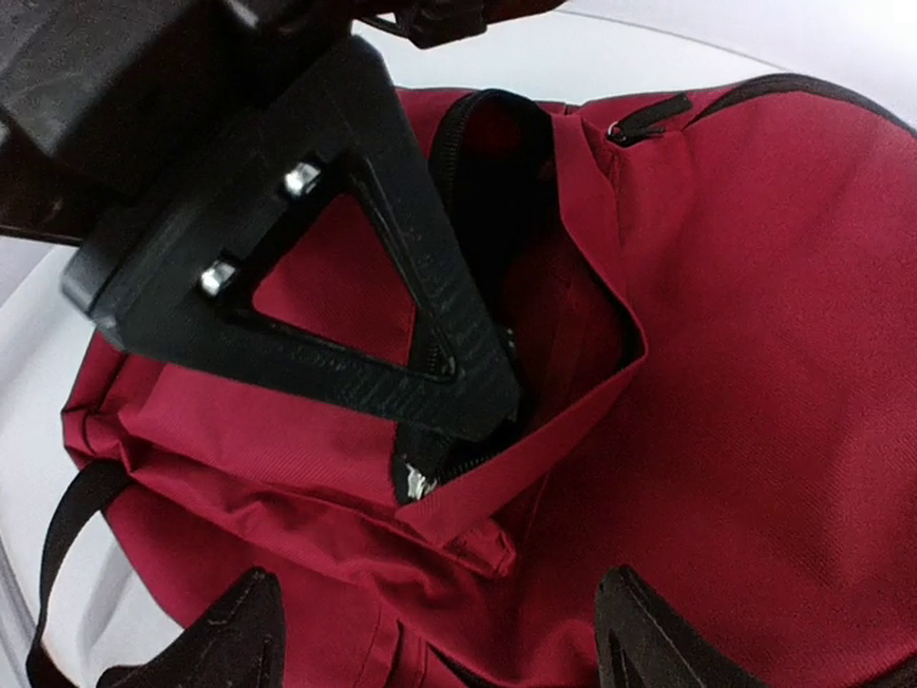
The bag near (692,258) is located 0.163 m from the end effector's fingertips.
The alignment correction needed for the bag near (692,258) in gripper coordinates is 0.100 m right and 0.036 m up.
